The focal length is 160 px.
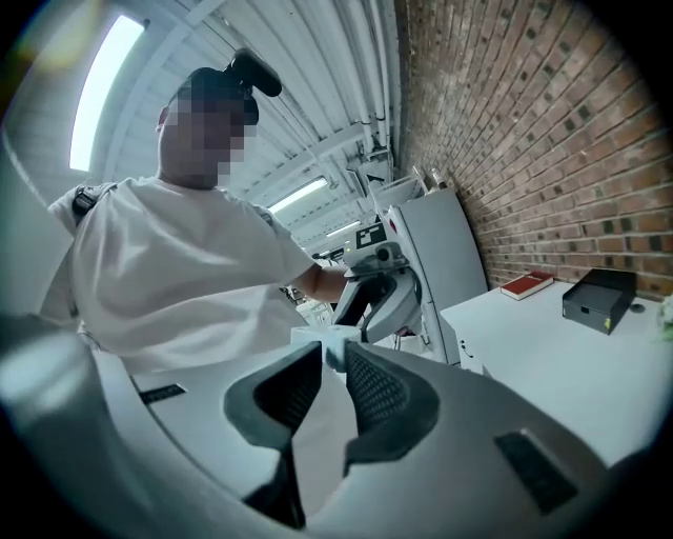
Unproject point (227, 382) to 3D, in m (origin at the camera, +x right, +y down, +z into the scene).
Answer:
(-0.041, 0.043, 0.044)

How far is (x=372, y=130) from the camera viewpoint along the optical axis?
1592 mm

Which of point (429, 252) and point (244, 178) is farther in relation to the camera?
point (244, 178)

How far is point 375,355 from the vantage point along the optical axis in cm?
8.5

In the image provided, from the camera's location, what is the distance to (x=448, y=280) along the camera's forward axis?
1.105 metres

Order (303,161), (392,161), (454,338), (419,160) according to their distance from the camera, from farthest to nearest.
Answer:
1. (392,161)
2. (303,161)
3. (419,160)
4. (454,338)

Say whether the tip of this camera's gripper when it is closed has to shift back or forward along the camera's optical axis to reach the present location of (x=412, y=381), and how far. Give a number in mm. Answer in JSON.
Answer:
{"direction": "back", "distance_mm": 48}

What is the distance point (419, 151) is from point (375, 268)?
1921 mm

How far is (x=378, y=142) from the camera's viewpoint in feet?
5.929

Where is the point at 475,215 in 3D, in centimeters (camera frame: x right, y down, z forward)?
(108.2, -40.4, 97.5)

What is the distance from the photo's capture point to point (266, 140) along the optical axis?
5.248 feet

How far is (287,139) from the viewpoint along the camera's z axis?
170.1 centimetres

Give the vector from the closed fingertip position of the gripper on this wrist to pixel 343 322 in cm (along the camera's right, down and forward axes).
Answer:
(1.4, 1.1, 6.9)

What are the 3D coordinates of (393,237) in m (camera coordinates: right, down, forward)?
(0.087, -0.045, 0.233)

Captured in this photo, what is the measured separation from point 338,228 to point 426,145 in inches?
128.13

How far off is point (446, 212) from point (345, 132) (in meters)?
1.680

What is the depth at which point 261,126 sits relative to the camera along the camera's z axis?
138.7cm

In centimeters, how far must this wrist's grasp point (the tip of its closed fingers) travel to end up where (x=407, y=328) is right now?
12.1

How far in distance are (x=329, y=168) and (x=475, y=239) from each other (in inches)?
94.32

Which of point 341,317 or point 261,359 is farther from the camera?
point 341,317

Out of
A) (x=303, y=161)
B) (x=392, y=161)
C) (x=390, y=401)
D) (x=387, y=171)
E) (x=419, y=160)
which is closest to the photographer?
(x=390, y=401)

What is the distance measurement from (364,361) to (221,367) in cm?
7.4

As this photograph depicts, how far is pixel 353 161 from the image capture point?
2.387 meters

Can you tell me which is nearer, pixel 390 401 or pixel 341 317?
pixel 390 401

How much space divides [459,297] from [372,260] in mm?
1278

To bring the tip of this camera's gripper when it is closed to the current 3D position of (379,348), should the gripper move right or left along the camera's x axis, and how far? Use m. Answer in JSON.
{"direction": "right", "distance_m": 0.034}

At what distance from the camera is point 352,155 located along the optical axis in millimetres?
2373
